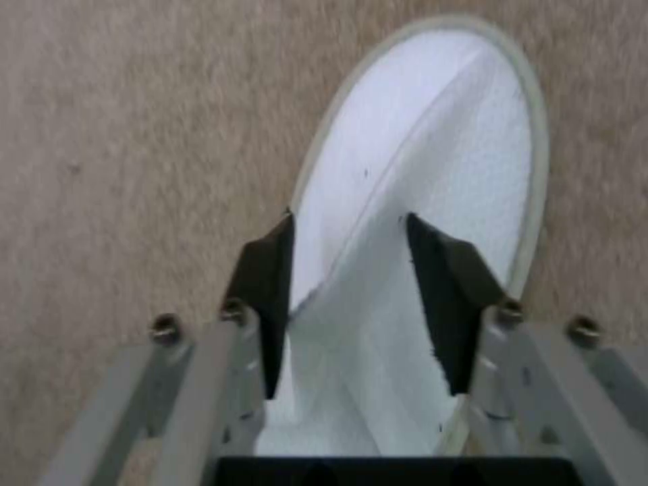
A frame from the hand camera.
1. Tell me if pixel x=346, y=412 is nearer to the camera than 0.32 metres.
Yes.
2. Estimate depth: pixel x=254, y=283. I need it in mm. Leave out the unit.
91
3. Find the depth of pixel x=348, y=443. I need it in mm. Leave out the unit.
143
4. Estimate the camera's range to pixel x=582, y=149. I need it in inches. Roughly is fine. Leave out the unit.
6
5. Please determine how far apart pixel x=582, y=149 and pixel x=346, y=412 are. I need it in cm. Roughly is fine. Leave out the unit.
14
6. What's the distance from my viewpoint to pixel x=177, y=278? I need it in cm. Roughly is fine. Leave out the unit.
20
